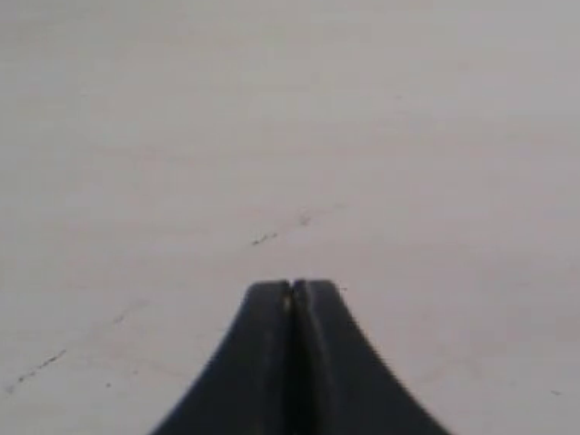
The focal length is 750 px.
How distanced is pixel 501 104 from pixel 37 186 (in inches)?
11.35

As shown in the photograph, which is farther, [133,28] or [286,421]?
[133,28]

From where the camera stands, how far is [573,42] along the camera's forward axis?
20.86 inches

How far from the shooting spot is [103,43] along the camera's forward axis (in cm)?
56.7

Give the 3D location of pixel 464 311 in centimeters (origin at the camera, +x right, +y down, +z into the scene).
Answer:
(8.0, 4.2, 35.2)

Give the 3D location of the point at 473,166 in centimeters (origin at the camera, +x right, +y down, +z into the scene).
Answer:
(10.5, -2.9, 43.1)

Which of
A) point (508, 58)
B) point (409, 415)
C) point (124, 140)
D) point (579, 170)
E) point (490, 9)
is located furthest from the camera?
point (490, 9)

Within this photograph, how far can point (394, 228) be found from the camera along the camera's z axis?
1.297 ft

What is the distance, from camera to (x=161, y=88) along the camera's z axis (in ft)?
1.683

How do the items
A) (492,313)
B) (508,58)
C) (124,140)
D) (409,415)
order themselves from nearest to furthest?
(409,415) < (492,313) < (124,140) < (508,58)

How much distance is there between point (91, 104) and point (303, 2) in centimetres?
20.4

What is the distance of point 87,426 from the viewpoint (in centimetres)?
32.0

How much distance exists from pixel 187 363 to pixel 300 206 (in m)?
0.113

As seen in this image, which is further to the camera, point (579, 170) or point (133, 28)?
point (133, 28)

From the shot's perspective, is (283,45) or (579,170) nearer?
(579,170)

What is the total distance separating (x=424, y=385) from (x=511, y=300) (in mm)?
64

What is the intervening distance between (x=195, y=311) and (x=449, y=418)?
124mm

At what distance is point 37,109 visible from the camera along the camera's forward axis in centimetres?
50.1

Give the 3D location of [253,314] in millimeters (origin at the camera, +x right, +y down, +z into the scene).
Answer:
(-5, 13, 104)

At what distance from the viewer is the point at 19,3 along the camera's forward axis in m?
0.627

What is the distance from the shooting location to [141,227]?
0.407 m

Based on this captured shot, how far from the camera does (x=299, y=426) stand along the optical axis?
104 millimetres

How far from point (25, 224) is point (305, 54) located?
0.234m
